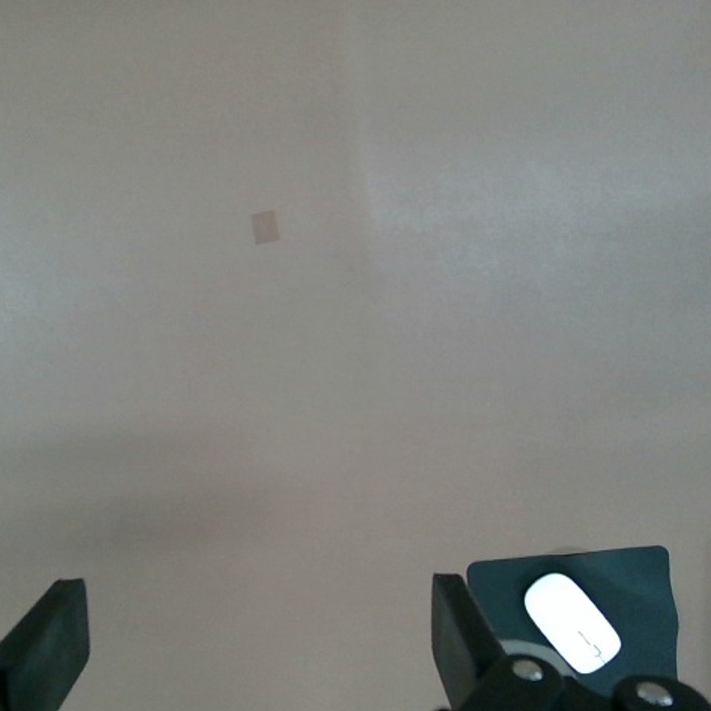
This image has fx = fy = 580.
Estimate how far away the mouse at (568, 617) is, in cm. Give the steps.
Actual size ≈ 10.9 cm
Edge pixels: (538, 580), (605, 664)
Apparent size = √((605 − 538)² + (664 − 580)²) = 107 px
Depth = focal length × actual size ÷ apparent size = 580 × 10.9 ÷ 107 = 59.1 cm
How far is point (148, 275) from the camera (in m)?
0.574
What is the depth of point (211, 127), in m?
0.560
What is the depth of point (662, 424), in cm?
57.8
